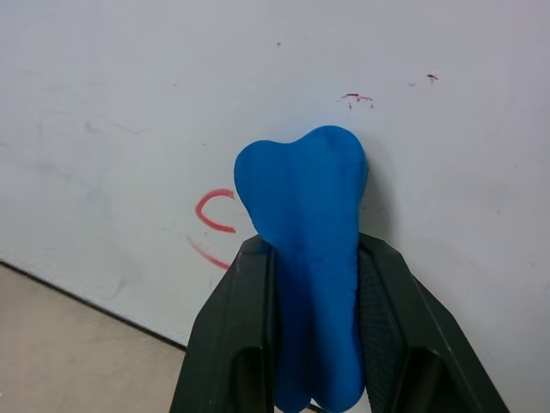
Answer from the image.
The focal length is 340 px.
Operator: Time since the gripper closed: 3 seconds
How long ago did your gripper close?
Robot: 3 seconds ago
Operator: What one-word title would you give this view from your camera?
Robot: Grasped
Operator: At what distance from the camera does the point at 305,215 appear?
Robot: 3.4 inches
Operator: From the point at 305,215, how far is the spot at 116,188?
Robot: 3.4 inches
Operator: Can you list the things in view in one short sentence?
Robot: I can see a blue bone-shaped object between two dark gripper fingers, a white surface with red marks, and a beige area at the lower left.
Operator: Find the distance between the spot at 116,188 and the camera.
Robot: 5.3 inches
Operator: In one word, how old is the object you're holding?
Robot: Unknown
